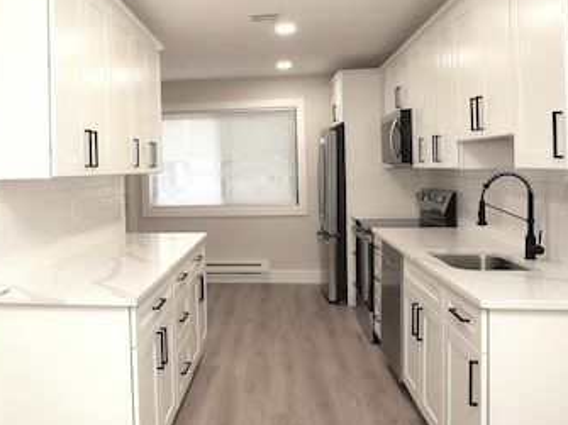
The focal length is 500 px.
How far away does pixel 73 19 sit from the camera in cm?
208

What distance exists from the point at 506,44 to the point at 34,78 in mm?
2100

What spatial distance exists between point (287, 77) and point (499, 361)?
15.0ft

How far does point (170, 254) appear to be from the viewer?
290 centimetres

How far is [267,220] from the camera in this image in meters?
6.14

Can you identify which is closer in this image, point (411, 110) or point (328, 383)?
point (328, 383)

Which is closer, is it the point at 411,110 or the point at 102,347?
the point at 102,347

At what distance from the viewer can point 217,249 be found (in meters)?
6.14

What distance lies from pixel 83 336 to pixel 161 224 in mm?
4266

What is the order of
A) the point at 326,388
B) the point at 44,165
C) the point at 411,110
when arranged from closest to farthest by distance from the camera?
the point at 44,165 < the point at 326,388 < the point at 411,110

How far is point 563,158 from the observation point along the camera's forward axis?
206cm

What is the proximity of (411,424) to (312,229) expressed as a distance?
3.33m

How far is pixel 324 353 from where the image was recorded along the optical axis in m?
4.02

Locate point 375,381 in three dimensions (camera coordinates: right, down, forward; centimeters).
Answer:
(56, 110, 354)

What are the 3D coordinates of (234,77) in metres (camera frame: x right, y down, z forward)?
(-0.61, -1.64, 5.87)

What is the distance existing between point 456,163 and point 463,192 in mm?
960

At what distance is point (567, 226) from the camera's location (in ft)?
9.00

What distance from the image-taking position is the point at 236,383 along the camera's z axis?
3.40 metres

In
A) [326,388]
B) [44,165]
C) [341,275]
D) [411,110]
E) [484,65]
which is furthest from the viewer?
[341,275]

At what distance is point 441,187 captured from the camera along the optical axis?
4629mm

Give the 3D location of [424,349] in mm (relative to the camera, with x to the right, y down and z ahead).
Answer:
(697, 701, 2834)

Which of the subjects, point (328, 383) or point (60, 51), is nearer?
point (60, 51)

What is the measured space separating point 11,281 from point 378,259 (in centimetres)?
262
